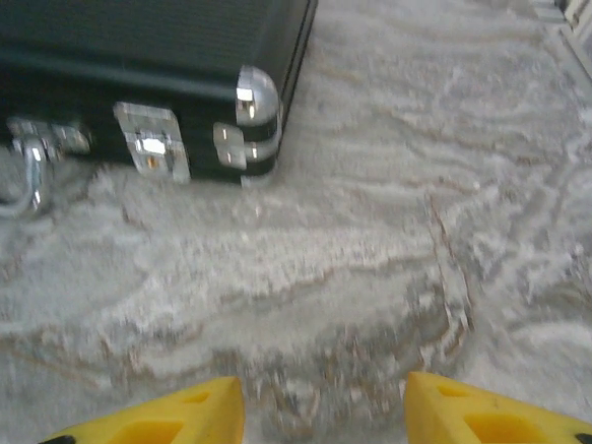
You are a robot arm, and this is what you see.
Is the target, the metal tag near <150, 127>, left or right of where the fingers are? left
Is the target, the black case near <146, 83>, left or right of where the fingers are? left
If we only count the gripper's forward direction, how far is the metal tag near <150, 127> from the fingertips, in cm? 10.5 cm
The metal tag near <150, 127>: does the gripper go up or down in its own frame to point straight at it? up
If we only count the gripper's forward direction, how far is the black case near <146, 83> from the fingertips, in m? 0.101 m
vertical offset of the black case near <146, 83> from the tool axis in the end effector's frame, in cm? 6.3 cm up
